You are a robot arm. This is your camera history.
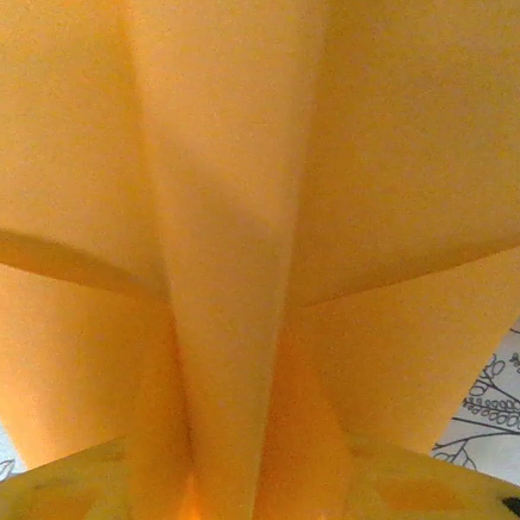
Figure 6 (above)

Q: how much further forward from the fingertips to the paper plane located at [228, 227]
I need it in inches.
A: 0.4 inches
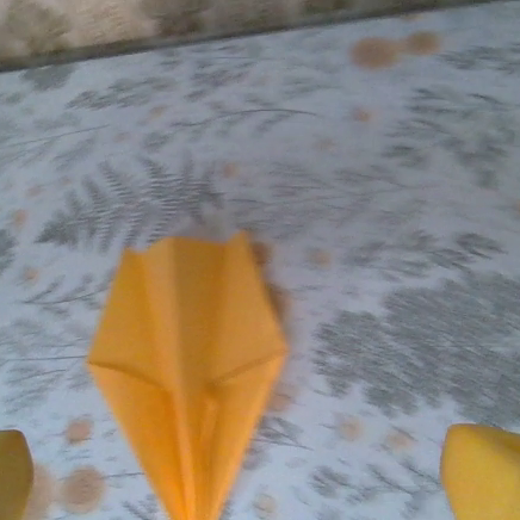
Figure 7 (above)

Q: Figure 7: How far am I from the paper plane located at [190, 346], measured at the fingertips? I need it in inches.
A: 8.0 inches
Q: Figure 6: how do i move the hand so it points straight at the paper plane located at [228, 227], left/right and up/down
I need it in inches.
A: 0.1 inches left; 1.7 inches up
